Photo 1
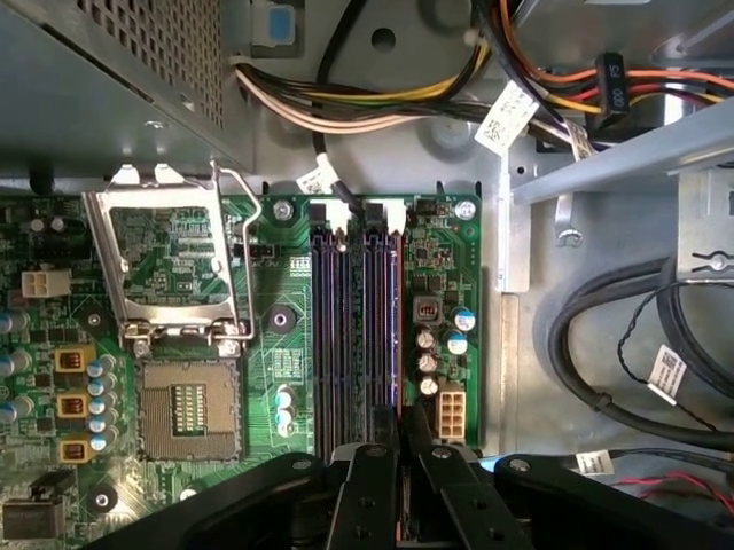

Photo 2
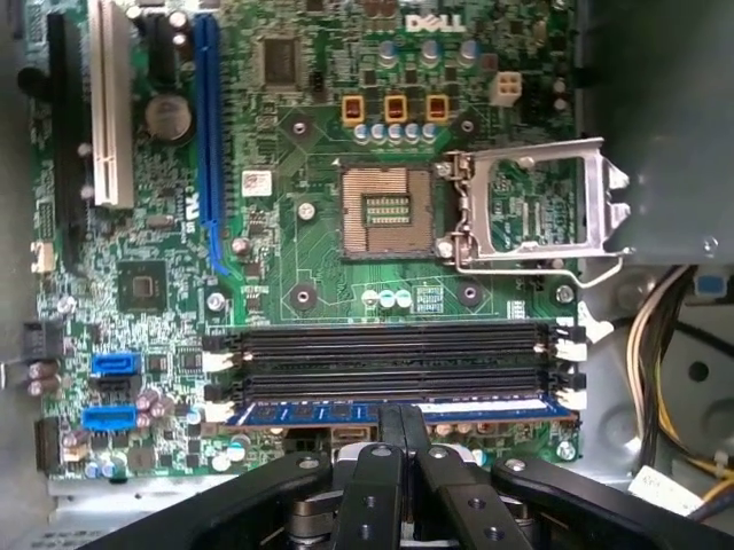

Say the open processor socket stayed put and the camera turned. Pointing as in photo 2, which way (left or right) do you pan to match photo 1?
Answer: right
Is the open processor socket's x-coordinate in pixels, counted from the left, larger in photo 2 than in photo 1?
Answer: yes
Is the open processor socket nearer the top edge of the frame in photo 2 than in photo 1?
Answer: yes
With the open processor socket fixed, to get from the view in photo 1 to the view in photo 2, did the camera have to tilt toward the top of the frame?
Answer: no
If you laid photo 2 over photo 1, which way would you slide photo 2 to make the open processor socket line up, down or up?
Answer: down
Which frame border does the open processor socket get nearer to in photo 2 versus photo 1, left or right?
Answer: right
